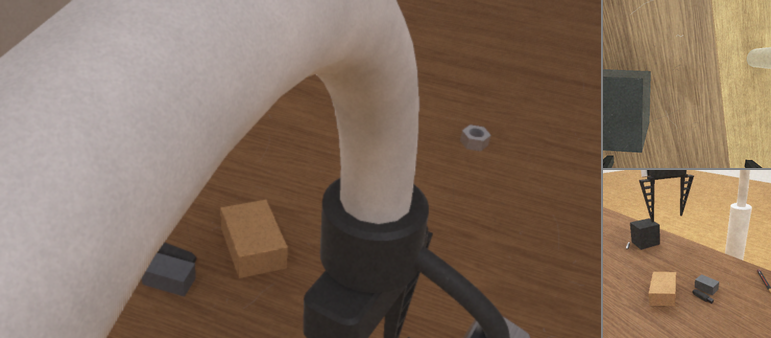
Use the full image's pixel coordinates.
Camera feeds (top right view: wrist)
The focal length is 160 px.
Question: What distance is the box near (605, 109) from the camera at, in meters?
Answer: 0.113 m

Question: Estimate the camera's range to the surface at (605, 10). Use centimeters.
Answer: 16.2 cm

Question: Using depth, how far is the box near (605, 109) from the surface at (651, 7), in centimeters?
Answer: 11.5 cm

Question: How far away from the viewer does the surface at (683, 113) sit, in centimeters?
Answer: 19.1 cm

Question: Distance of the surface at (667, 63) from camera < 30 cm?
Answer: yep

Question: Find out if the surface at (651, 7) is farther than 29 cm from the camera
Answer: nope

